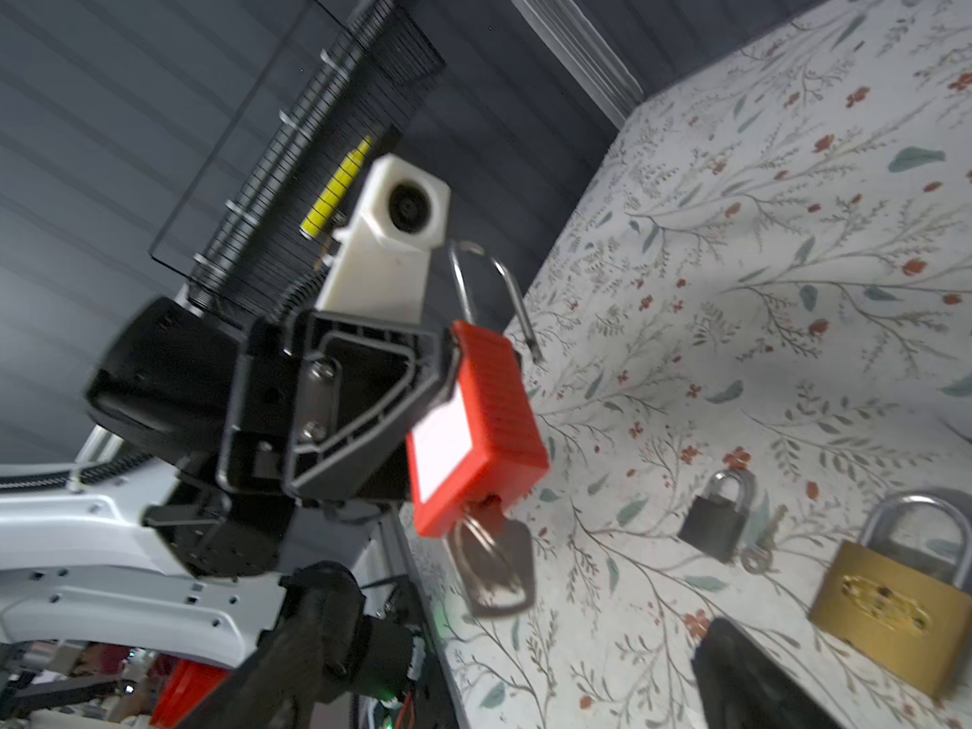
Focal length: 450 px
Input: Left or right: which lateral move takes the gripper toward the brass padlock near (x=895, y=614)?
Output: Right
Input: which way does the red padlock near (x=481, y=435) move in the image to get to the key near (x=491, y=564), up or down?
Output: Down
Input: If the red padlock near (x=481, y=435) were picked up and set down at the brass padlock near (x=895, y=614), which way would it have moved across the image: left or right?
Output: Right
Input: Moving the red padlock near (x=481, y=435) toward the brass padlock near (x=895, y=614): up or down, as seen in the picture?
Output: Down
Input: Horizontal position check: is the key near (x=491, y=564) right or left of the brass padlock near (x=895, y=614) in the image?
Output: Left
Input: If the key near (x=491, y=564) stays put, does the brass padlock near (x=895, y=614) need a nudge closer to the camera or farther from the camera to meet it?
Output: Closer
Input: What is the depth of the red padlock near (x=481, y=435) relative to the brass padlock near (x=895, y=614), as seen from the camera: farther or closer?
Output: Closer
